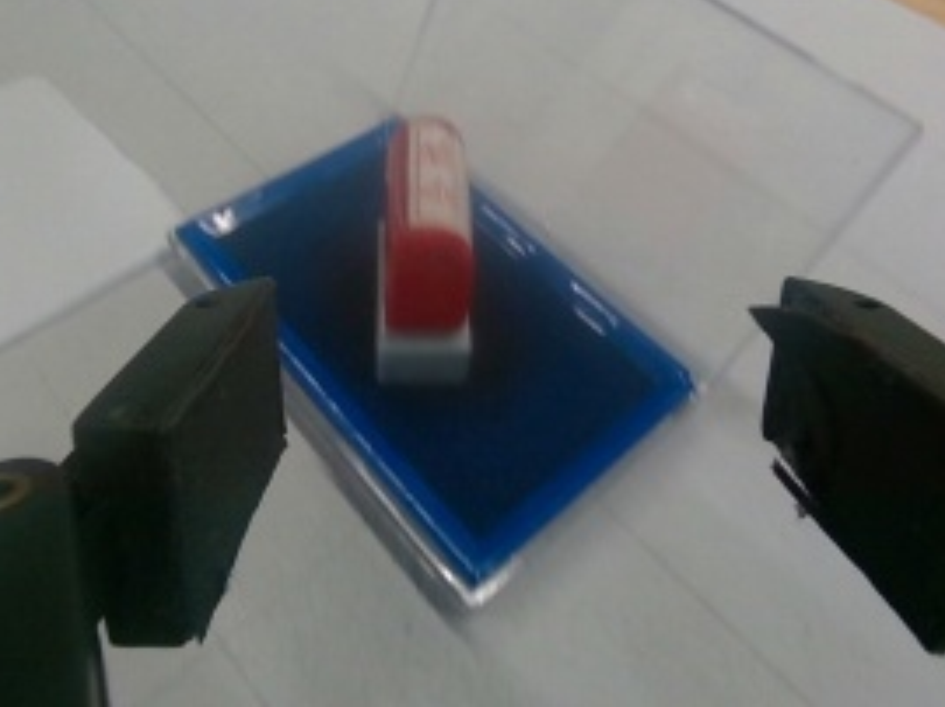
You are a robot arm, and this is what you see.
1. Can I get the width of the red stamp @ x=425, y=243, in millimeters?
About 22 millimeters
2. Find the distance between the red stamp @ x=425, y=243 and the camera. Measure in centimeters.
About 16.4 centimeters
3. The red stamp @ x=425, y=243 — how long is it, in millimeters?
About 67 millimeters
